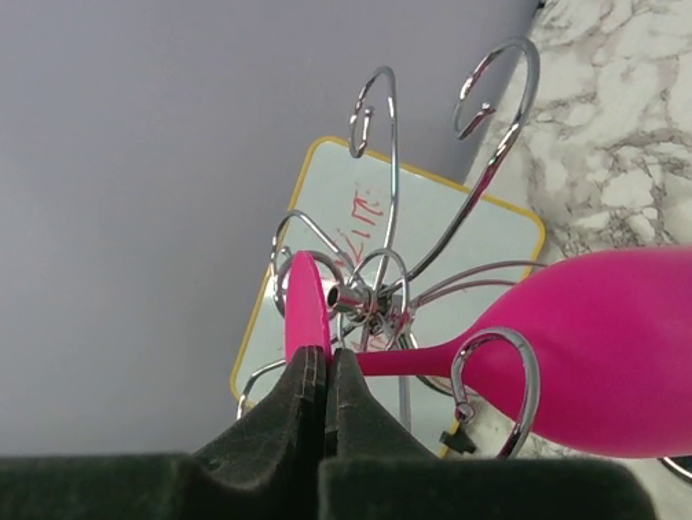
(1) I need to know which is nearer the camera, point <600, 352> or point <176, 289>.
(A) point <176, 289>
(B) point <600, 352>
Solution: (B)
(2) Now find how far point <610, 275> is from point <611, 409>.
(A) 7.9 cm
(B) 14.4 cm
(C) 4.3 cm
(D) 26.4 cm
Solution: (C)
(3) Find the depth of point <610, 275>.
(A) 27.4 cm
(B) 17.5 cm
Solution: (B)
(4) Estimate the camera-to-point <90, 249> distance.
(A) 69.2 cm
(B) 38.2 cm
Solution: (A)
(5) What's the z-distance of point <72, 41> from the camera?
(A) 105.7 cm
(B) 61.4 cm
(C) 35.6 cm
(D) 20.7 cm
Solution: (B)
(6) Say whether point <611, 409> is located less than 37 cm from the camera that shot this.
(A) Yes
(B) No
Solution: (A)
